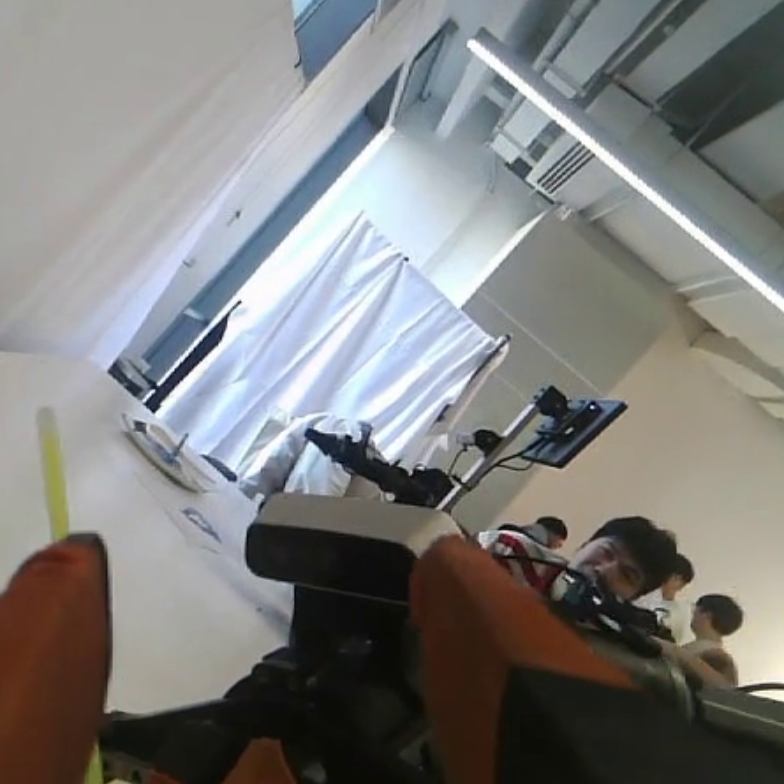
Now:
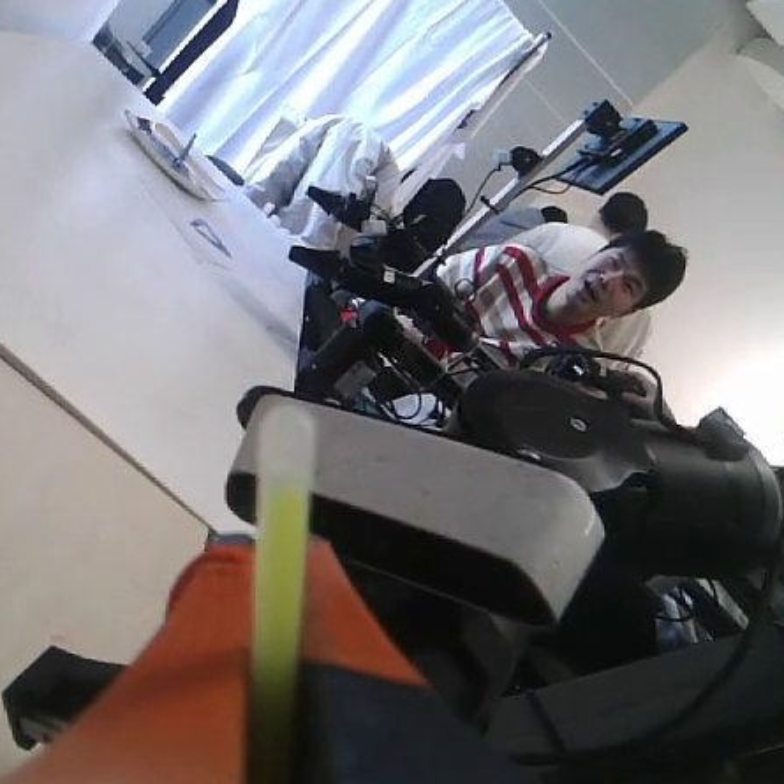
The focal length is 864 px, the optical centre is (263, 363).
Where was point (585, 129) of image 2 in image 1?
[538, 411]
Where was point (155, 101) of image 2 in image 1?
[153, 409]
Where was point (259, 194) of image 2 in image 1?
[251, 488]
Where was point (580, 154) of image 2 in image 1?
[538, 433]
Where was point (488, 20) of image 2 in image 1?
[451, 327]
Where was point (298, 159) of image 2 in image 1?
[287, 454]
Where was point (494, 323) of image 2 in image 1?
hidden
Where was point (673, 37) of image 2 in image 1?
[628, 335]
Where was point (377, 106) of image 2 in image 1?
[359, 404]
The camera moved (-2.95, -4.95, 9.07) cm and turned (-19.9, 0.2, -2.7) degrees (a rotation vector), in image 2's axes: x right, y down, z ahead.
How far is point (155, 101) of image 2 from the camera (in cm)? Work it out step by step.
Same point in image 1: (153, 409)
Lens distortion: small
Corrected for the turn = (153, 409) rotated by (19.9, -0.2, 2.7) degrees = (150, 96)
Disparity in x = 150 - 155 = -5 px, too small to triangulate
Depth ≈ 315.9 cm
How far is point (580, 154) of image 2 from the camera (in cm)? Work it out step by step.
Same point in image 1: (538, 433)
Lens distortion: small
Corrected for the turn = (538, 433) rotated by (19.9, -0.2, 2.7) degrees = (547, 141)
Disparity in x = 547 - 580 = -33 px
Pixels from centre = 547 - 263 = 284 px
Depth = (focal length * move right - pixels from centre * move ahead) / disparity = (864 * (-2.95) - 284 * 9.07) / (-33) = (-2548.8 - 2575.88) / (-33) = -5124.68 / (-33) = 155.3 cm
